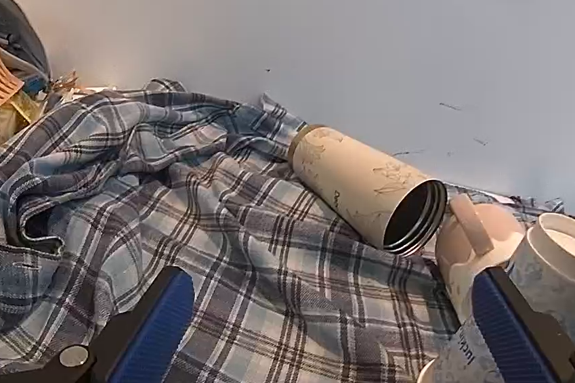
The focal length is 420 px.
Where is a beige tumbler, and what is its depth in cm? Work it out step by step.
Pixel: (376, 179)
Edges: (347, 220), (381, 151)
Size in the image = √((381 - 347)² + (220 - 151)²) = 77 px
True size ≈ 7.3 cm
Distance = focal length · true size / size in the image = 420 · 7.3 / 77 = 39.8 cm
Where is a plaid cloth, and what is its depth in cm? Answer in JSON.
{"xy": [313, 332], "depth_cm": 26.1}
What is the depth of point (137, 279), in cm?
23.9
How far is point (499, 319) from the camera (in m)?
0.091
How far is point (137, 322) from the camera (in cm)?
8.0
